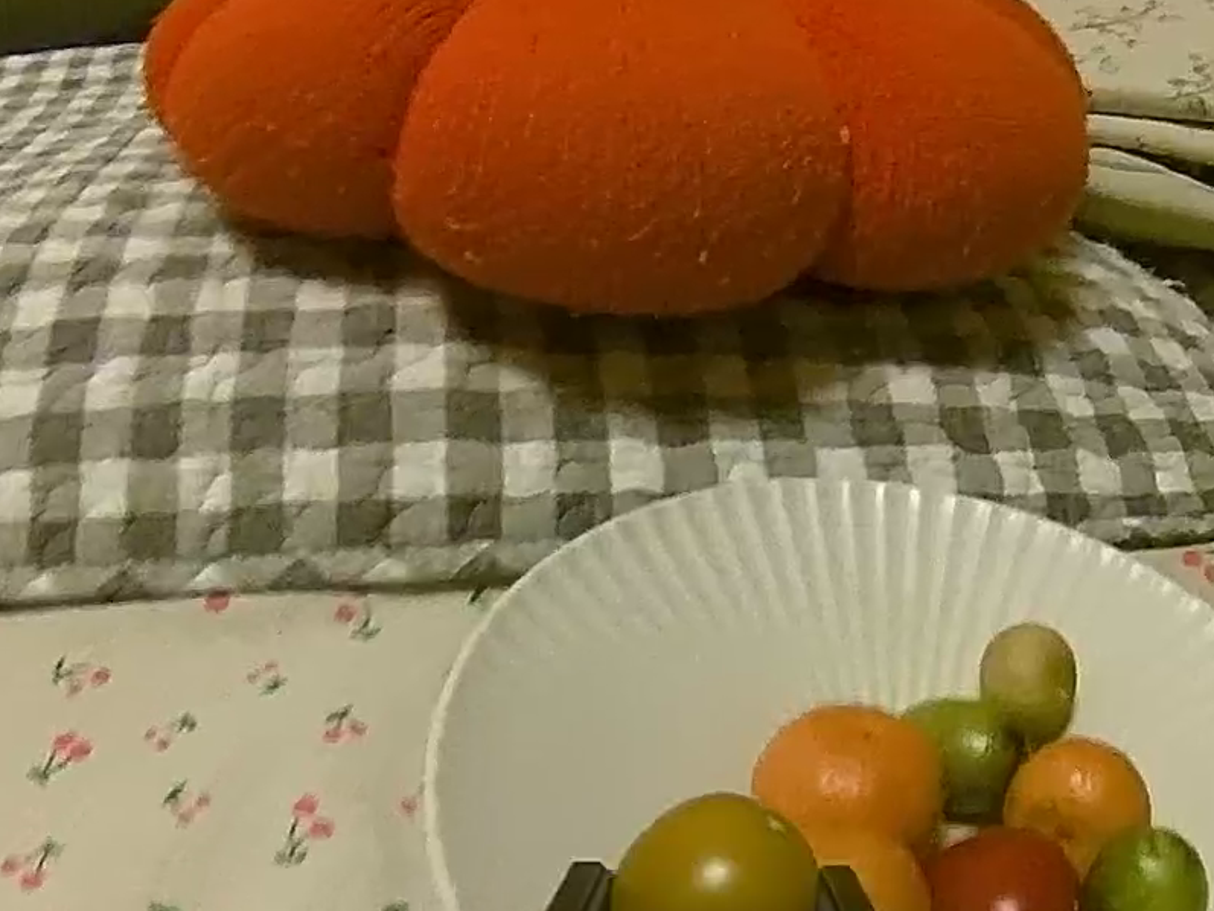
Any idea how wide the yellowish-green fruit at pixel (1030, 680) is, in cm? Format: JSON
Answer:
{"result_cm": 2.7}
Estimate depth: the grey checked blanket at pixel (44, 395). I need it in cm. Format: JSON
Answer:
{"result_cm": 28.7}
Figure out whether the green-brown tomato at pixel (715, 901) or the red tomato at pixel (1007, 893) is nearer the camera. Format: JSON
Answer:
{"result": "green-brown tomato"}
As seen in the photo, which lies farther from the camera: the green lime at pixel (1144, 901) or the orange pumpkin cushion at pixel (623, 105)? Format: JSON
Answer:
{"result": "orange pumpkin cushion"}
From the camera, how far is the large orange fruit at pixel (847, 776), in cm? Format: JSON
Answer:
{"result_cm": 23.2}
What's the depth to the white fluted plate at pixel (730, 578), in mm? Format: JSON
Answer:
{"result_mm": 289}
